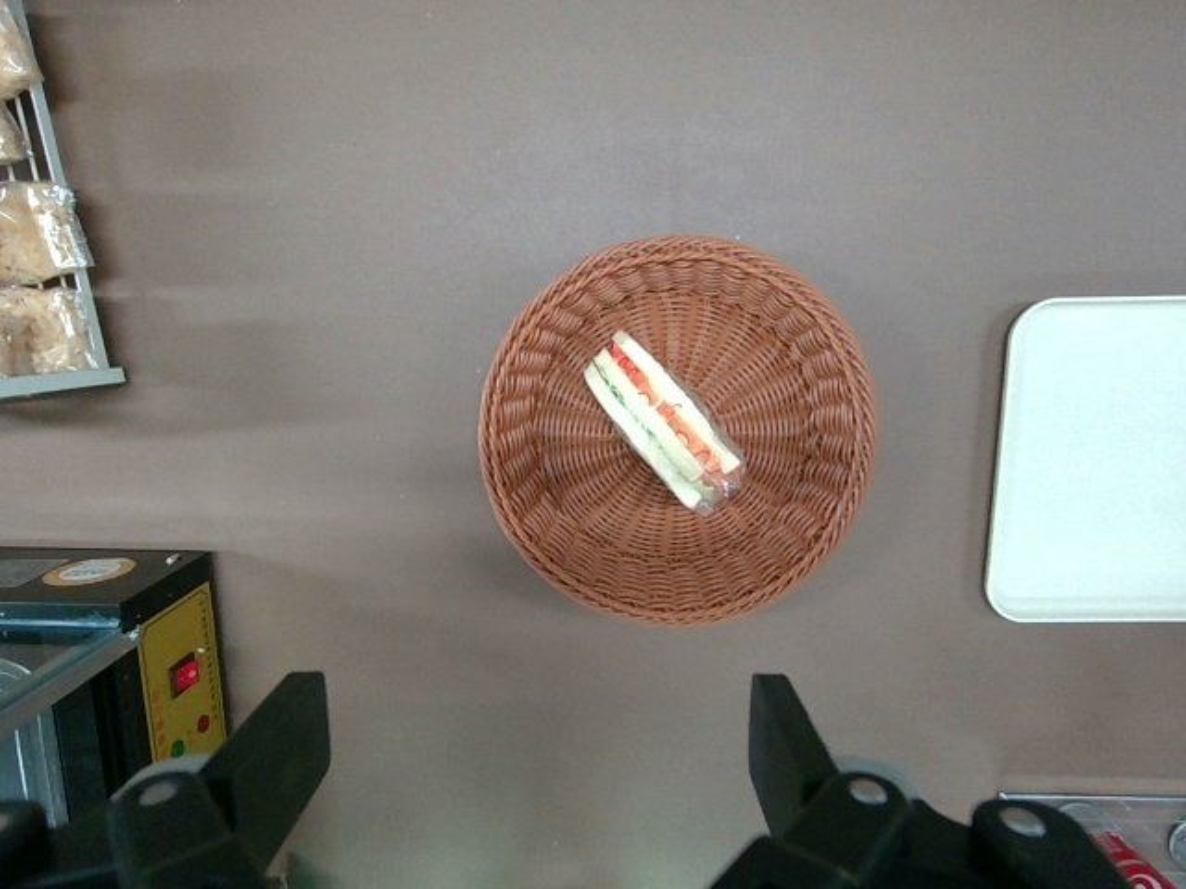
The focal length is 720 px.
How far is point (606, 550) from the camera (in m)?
0.584
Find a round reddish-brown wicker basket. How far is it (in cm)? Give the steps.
Pixel: (538, 528)
Edges: (479, 431), (875, 431)
Apparent span = 875 - 479 = 396 px
Real span ≈ 28.9 cm
Distance = focal length · real span / apparent span = 720 · 28.9 / 396 = 52.5 cm
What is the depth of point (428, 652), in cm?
63.1
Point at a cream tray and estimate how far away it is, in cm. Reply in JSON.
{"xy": [1094, 462], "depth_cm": 57.4}
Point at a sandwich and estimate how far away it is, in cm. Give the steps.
Pixel: (664, 423)
Edges: (635, 446), (692, 397)
Apparent span = √((692 - 635)² + (446 - 397)²) = 75 px
Real span ≈ 5.1 cm
Distance = focal length · real span / apparent span = 720 · 5.1 / 75 = 49.0 cm
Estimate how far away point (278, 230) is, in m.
0.564
